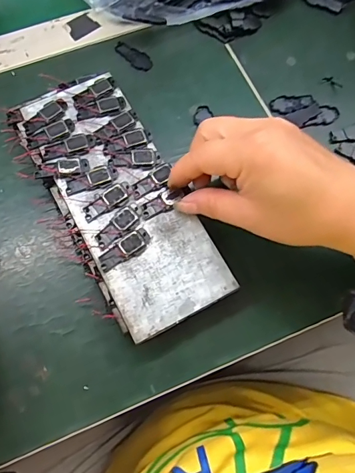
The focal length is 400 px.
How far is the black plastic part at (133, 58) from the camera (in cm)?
36.7
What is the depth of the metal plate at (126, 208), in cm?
29.2
